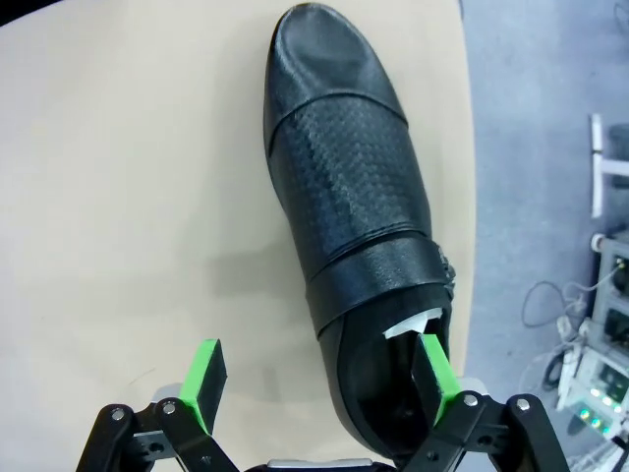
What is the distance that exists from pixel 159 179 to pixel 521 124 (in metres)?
1.44

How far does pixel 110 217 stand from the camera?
0.20 m

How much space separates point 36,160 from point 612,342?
2253 mm

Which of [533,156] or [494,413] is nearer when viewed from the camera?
[494,413]

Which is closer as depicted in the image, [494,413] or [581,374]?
[494,413]

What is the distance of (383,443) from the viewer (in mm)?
168

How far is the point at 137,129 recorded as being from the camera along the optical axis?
0.627 ft

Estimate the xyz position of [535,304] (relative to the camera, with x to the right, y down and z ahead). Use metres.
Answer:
(1.030, 0.290, 1.425)

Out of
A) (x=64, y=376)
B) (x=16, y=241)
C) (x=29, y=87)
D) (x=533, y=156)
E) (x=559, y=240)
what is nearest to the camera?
(x=29, y=87)

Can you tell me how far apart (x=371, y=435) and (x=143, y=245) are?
175mm

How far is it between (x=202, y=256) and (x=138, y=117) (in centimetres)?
9.7

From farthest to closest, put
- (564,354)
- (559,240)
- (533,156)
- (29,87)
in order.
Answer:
1. (564,354)
2. (559,240)
3. (533,156)
4. (29,87)

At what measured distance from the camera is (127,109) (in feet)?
0.61

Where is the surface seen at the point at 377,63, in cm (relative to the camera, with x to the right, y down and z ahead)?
(3.6, -10.1, 18.2)

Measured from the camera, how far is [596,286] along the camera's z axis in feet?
4.97

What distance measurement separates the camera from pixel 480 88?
1.14 metres

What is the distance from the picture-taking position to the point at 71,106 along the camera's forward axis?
177 mm

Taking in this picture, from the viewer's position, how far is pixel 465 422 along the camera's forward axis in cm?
8.1

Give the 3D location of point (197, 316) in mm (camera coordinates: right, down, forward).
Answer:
(-78, 49, 226)

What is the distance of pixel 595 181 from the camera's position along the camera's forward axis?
1370mm

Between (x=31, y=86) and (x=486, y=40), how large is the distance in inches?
56.68

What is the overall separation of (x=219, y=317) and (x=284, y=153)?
0.390 ft

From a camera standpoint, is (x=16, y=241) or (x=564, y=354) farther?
(x=564, y=354)
